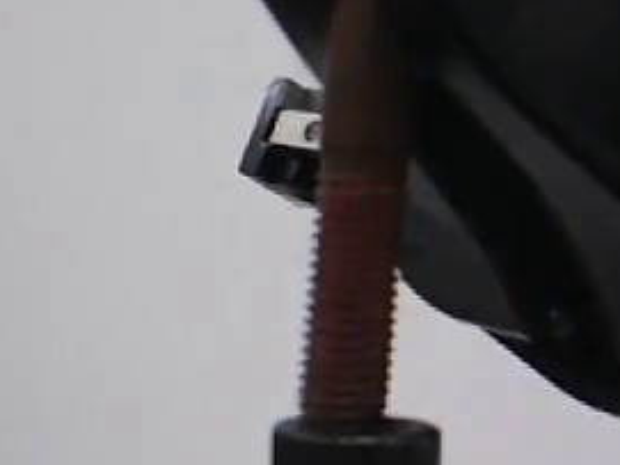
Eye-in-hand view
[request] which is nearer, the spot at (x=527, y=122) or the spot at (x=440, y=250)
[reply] spot at (x=527, y=122)
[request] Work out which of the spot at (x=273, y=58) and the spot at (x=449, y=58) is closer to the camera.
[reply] spot at (x=449, y=58)
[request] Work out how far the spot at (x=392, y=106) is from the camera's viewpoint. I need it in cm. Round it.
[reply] 11
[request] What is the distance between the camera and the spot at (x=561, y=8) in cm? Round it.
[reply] 11
